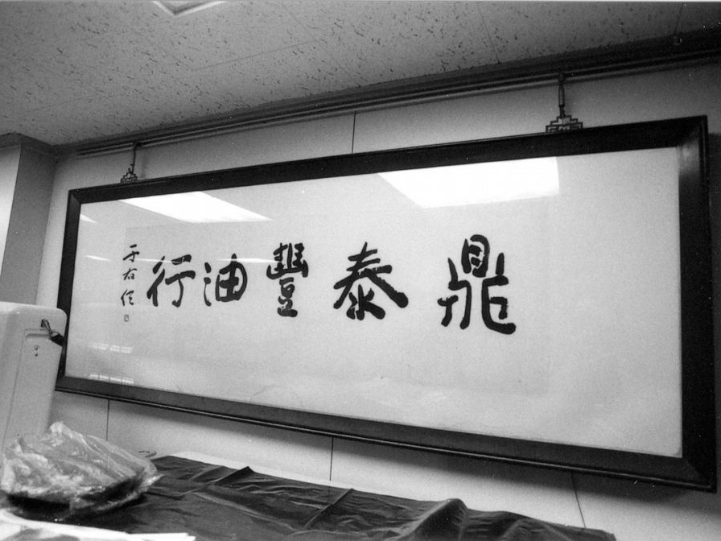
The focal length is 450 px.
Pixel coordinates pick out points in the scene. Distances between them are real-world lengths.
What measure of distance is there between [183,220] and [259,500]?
1.20m

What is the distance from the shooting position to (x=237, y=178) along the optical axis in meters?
1.84

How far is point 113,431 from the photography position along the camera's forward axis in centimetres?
204

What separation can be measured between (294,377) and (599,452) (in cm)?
98

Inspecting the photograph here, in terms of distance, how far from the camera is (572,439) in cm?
121

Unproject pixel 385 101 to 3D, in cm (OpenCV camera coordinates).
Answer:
(9, -63, 164)

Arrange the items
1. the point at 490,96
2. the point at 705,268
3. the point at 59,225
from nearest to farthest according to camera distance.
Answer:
the point at 705,268, the point at 490,96, the point at 59,225

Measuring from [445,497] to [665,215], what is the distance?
1.05 meters

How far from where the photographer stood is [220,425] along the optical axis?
180 centimetres

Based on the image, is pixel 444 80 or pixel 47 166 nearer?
pixel 444 80

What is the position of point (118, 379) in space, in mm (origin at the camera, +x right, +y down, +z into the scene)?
(-1068, 483, 2000)

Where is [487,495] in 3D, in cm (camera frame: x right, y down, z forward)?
(38, 68, 134)

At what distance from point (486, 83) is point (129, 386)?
6.13 ft

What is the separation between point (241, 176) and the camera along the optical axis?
1.83 metres

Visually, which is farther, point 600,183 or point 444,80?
point 444,80

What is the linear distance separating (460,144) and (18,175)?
2.25 meters

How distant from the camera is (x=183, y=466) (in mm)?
1558

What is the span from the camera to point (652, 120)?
1279 millimetres

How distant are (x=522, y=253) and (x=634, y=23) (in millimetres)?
697

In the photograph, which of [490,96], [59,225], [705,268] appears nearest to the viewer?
[705,268]

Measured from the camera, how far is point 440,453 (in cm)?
134

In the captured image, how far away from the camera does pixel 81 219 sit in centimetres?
225

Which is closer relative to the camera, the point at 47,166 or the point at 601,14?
the point at 601,14
